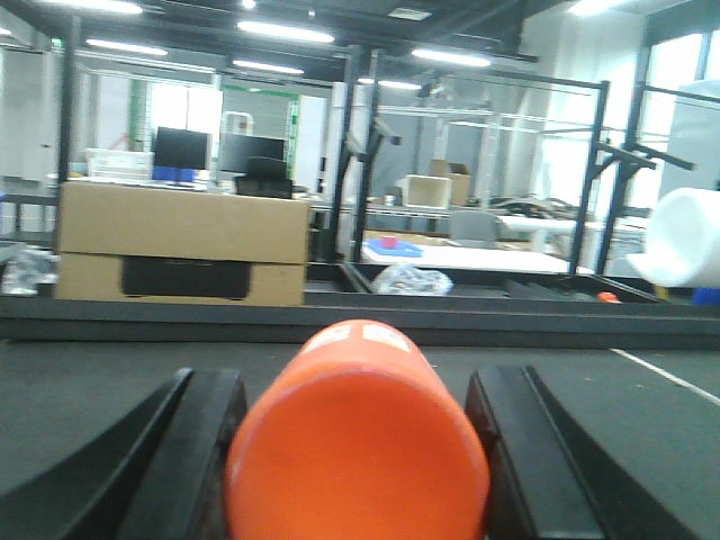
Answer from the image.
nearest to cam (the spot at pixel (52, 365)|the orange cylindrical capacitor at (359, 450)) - The orange cylindrical capacitor at (359, 450)
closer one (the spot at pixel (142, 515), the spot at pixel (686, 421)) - The spot at pixel (142, 515)
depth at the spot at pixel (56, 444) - 70 cm
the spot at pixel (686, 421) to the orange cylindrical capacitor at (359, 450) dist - 104 cm
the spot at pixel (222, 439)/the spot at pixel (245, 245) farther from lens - The spot at pixel (245, 245)
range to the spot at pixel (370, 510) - 9 cm
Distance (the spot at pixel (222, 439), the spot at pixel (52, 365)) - 94 cm
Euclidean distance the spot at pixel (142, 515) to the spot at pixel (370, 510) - 4 cm
